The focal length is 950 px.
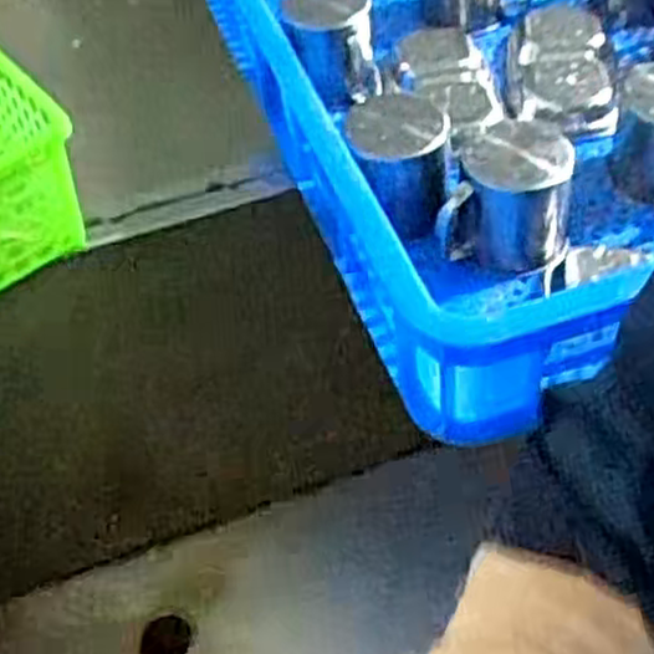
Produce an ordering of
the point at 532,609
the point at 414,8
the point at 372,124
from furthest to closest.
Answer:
1. the point at 414,8
2. the point at 372,124
3. the point at 532,609

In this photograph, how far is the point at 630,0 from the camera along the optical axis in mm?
715

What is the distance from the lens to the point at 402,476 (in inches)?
37.19

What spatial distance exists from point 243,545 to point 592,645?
24.67 inches

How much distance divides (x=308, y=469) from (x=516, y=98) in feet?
1.38

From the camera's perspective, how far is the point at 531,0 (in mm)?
778

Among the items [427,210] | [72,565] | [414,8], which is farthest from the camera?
[72,565]

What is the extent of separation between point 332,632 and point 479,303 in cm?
43.2

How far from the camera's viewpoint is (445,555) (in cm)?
92.1

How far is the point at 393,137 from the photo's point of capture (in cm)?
57.7

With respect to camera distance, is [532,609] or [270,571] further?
[270,571]

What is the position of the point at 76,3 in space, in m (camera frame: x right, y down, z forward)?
(-0.416, -0.538, 1.579)

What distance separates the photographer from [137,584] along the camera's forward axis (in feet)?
2.93

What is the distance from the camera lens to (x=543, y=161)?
555 mm

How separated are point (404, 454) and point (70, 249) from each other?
434mm

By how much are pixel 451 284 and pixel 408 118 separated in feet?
0.36

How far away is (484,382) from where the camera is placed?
0.51m

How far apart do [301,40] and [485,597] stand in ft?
1.47

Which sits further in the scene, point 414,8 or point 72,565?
point 72,565

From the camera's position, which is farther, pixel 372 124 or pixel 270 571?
pixel 270 571

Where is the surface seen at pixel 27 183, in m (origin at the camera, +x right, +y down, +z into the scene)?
(-0.180, -0.087, 0.579)

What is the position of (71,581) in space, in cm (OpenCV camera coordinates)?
(-23.1, 23.0, 88.8)

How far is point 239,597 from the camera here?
0.90 m
